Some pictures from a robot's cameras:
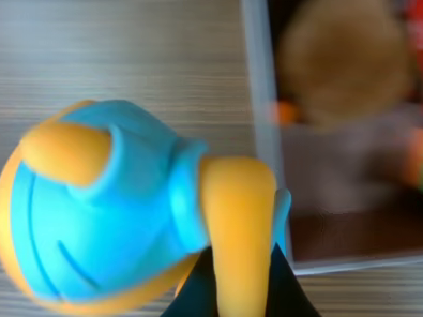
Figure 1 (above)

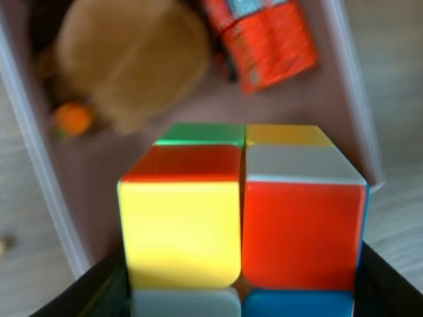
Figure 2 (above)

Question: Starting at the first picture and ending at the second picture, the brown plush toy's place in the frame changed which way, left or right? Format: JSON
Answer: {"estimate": "left"}

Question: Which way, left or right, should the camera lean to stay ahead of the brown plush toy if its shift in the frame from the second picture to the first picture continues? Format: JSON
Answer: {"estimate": "right"}

